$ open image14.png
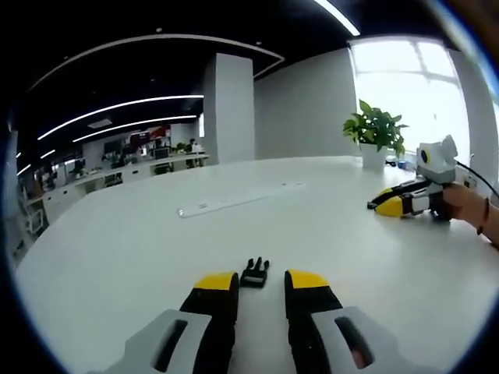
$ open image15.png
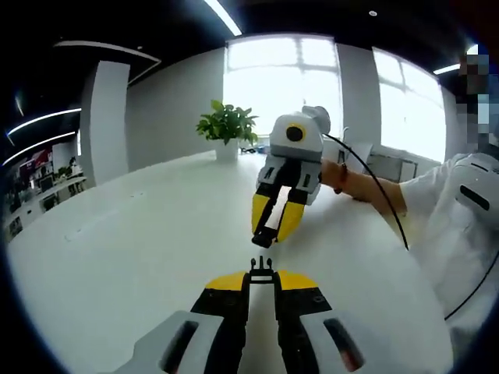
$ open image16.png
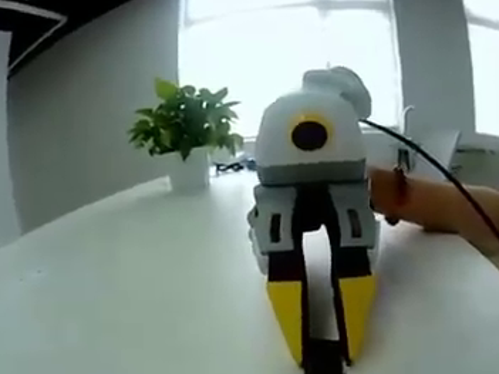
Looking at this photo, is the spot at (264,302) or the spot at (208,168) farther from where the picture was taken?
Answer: the spot at (208,168)
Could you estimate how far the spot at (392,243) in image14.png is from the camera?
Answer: approximately 5.2 in
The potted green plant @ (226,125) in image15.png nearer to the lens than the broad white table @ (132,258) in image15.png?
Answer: no
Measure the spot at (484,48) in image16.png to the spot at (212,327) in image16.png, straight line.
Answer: approximately 104.3 in
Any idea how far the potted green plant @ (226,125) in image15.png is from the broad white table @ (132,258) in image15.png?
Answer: approximately 30.3 in
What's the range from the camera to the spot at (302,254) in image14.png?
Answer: approximately 5.5 in
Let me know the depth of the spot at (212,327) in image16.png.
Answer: approximately 7.2 in
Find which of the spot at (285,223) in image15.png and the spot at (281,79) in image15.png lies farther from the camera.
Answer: the spot at (281,79) in image15.png
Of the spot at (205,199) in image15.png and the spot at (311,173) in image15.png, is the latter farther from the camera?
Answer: no
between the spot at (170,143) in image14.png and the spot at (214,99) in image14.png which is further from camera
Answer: the spot at (170,143) in image14.png
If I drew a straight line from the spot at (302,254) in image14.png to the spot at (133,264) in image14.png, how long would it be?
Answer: approximately 6.5 in
